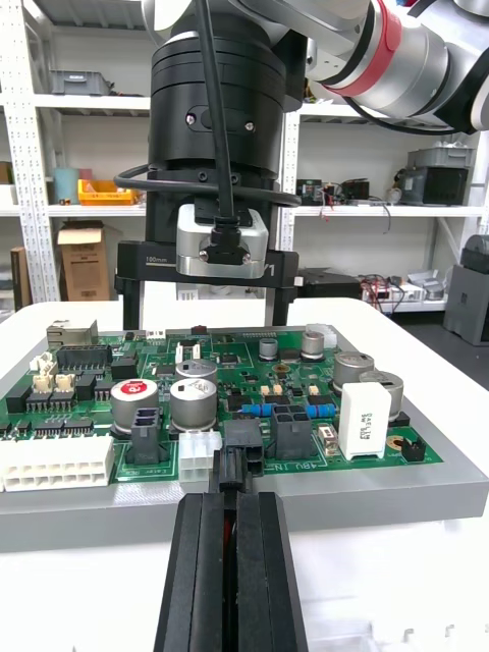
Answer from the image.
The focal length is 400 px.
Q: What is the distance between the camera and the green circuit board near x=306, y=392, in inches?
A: Approximately 7.6 inches.
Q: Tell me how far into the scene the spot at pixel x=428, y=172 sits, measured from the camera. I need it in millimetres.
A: Approximately 2406 millimetres.
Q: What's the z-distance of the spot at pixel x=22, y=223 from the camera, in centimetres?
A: Approximately 217.8 centimetres.
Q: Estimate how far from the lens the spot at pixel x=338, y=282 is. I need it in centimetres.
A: Approximately 252.9 centimetres.
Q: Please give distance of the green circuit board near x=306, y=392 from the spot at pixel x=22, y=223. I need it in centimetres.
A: Approximately 240.8 centimetres.
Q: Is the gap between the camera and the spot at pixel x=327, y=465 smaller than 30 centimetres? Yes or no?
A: Yes.
